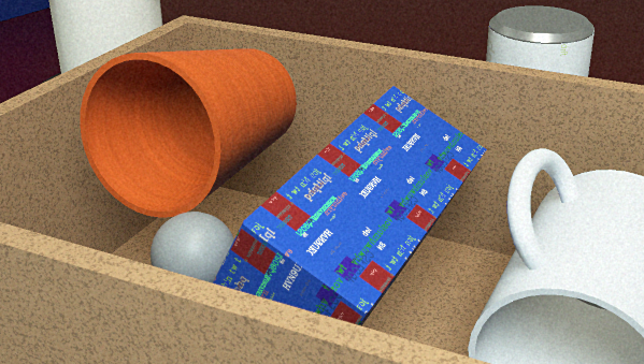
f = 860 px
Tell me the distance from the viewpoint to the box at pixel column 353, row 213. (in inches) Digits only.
15.0
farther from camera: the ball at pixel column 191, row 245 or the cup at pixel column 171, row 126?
cup
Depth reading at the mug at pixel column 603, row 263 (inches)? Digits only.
14.1
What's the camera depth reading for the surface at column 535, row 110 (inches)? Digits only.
18.5
